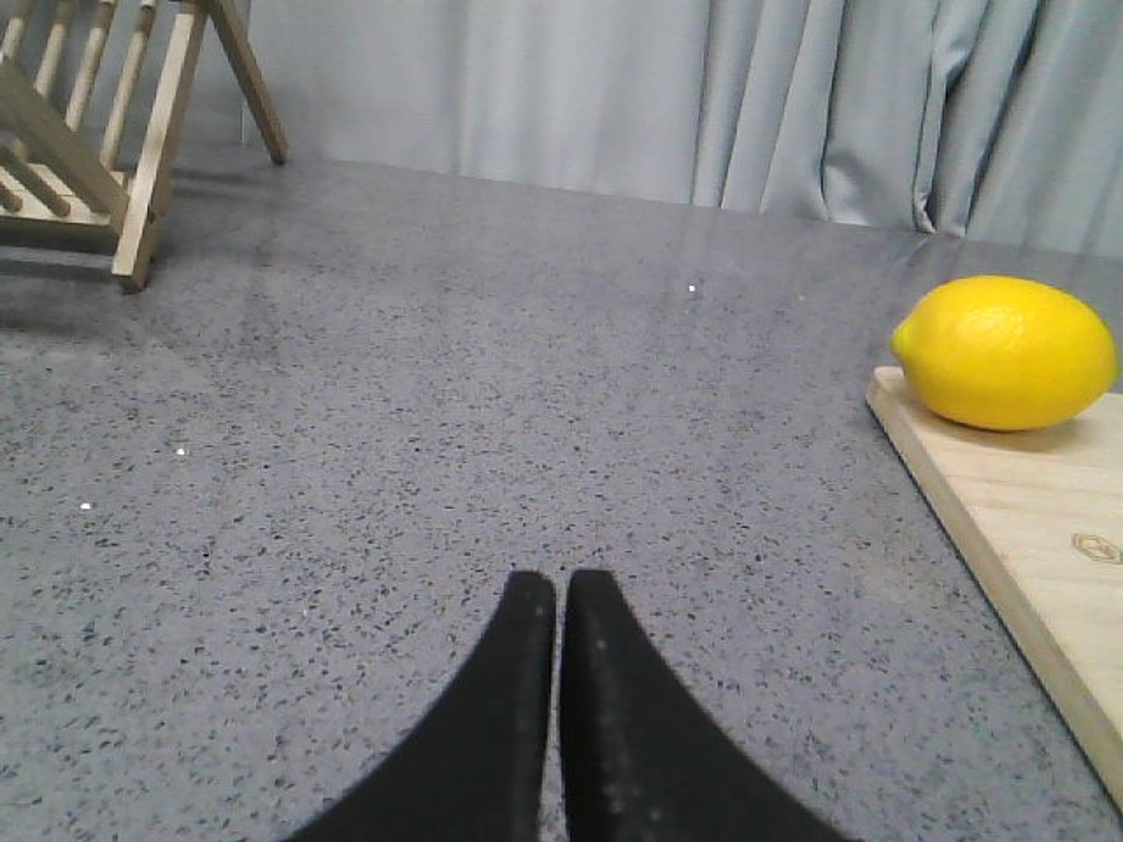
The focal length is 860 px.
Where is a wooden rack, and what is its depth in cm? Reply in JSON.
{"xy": [44, 141], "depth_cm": 35.5}
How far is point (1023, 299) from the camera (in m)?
0.35
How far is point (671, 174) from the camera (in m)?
0.73
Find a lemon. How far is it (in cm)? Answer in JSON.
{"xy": [1001, 351], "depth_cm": 34.2}
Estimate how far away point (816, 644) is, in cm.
27.0
